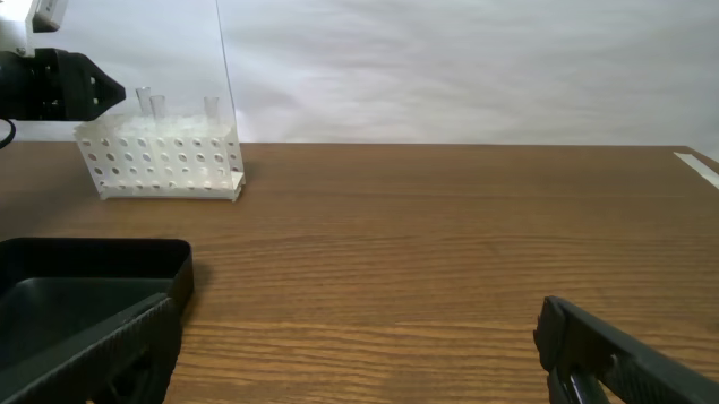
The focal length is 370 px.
Input: If you measured from the camera, would the spot at pixel (360, 358) or the tray at pixel (88, 285) be closer?
Output: spot at pixel (360, 358)
Input: If you measured from the camera, would the spot at pixel (528, 282) or the spot at pixel (595, 39) be closer?
Output: spot at pixel (528, 282)
Input: If you measured from the camera, would the spot at pixel (49, 146) or the spot at pixel (488, 211) be closer?
Output: spot at pixel (488, 211)
